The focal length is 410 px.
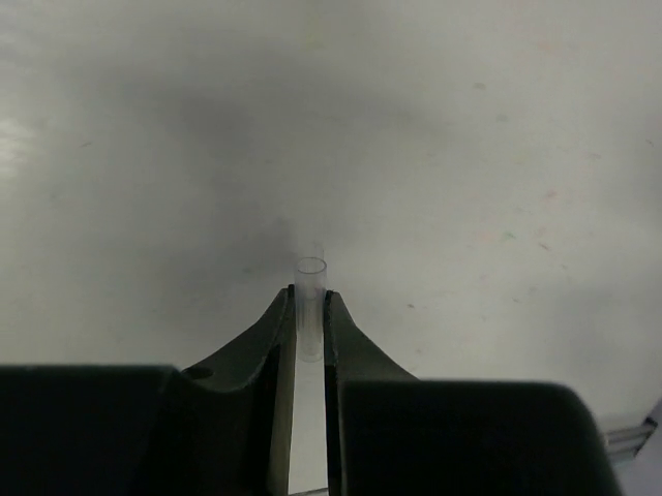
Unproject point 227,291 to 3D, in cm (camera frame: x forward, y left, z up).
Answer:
(18.8, 4.7, -1.9)

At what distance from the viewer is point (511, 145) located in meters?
0.23

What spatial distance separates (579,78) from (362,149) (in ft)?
0.48

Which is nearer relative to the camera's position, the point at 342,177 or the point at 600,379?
the point at 342,177

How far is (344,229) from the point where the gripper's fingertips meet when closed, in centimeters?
6.2

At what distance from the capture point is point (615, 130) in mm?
269

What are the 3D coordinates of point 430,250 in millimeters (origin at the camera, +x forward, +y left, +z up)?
(238, -60, 0)

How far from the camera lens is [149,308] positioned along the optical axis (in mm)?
174

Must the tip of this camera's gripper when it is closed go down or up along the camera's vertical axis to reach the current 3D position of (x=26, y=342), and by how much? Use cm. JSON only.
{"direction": "down", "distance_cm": 1.8}

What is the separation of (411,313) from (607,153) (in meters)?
0.18

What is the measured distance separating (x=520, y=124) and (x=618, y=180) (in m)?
0.13

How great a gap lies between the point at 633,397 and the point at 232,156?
630 millimetres

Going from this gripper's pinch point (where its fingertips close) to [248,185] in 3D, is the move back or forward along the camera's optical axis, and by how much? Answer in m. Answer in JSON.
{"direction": "forward", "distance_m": 0.020}

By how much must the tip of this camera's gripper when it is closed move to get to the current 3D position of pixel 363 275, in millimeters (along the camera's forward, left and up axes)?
(73, -25, 4)

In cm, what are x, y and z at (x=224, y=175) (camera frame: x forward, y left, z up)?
(16.3, 4.2, 3.0)

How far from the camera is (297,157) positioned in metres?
0.17

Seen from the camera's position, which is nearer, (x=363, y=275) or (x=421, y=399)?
(x=421, y=399)

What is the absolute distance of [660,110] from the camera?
282mm

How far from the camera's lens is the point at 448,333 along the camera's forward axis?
0.28 m

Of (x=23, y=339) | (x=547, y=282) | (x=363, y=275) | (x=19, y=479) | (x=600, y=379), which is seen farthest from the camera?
(x=600, y=379)

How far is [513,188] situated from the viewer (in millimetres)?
248

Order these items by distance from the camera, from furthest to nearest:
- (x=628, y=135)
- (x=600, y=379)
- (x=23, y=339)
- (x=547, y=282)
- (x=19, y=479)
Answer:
(x=600, y=379)
(x=547, y=282)
(x=628, y=135)
(x=23, y=339)
(x=19, y=479)

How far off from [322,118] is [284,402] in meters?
0.12

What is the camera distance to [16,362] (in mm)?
158

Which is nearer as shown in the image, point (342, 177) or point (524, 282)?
point (342, 177)

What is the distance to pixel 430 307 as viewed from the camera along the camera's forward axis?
261mm

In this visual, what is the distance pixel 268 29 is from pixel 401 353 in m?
0.21
